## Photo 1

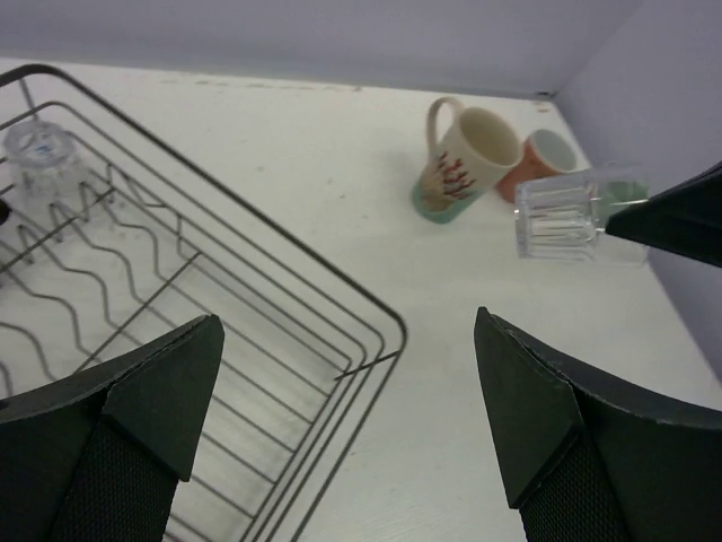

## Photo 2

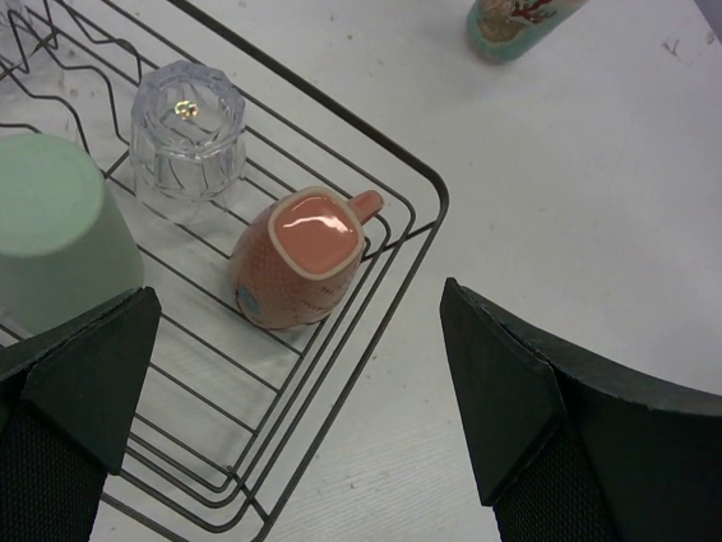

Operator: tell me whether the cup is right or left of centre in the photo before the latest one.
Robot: Right
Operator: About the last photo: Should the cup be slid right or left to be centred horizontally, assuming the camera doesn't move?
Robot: Right
